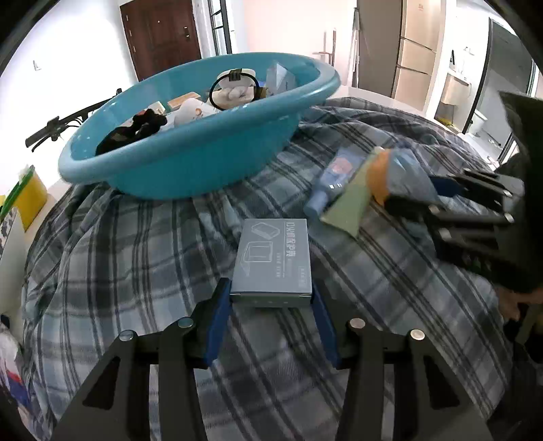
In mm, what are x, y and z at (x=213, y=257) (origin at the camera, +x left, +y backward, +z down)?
(44, -157, 22)

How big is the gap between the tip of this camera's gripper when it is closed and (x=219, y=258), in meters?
0.048

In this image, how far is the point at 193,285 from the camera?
146 millimetres

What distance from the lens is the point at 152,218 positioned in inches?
7.34

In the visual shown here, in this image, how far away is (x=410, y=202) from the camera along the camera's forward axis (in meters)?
0.132

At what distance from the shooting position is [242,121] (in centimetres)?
10.1

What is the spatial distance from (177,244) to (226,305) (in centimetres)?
9.5

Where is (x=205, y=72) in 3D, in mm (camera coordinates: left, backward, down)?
(117, -281, -279)

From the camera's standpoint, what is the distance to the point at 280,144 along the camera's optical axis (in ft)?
0.627

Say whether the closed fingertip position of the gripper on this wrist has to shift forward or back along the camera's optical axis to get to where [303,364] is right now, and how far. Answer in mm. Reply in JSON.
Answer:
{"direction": "back", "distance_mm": 21}

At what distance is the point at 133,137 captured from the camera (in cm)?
17.2

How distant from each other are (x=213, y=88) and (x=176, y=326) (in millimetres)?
235

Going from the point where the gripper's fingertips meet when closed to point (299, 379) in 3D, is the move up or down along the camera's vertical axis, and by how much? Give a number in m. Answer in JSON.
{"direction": "down", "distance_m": 0.058}

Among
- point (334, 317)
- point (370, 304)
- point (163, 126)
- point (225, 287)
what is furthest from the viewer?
point (163, 126)

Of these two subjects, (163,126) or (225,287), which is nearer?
(225,287)

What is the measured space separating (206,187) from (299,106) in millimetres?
107

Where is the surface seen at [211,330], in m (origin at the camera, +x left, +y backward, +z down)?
(0.024, -0.074, 0.041)

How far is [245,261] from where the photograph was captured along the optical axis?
11.3 cm

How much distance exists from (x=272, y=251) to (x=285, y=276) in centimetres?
1.7

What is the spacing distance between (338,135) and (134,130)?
0.238 metres

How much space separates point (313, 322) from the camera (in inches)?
4.89

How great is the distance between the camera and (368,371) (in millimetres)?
48

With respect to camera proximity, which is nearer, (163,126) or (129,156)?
(129,156)

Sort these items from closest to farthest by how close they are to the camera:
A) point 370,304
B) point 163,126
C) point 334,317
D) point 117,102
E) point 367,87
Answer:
point 334,317 < point 370,304 < point 163,126 < point 117,102 < point 367,87

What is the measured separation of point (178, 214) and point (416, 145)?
30.9cm

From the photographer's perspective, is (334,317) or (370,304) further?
(370,304)

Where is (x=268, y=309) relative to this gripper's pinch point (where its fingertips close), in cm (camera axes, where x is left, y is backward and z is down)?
(0.2, -0.1, 1.8)
